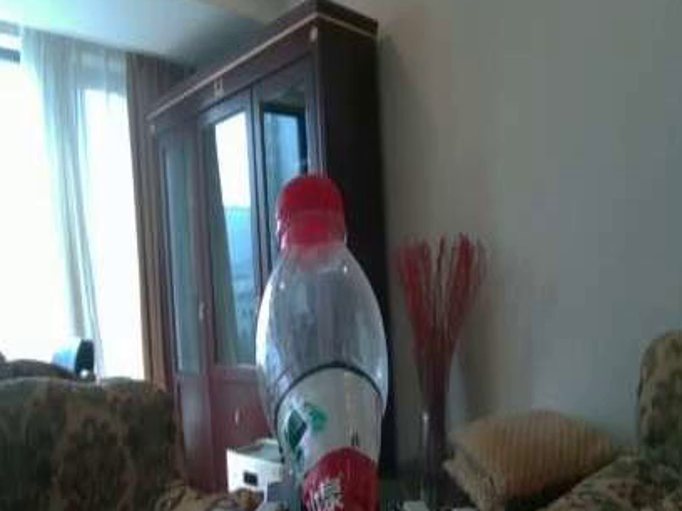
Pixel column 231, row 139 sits 2.92m from the camera.
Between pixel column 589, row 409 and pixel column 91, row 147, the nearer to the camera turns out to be pixel column 589, row 409.
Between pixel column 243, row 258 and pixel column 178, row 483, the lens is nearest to pixel column 178, row 483.
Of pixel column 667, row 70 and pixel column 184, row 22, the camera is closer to pixel column 667, row 70.
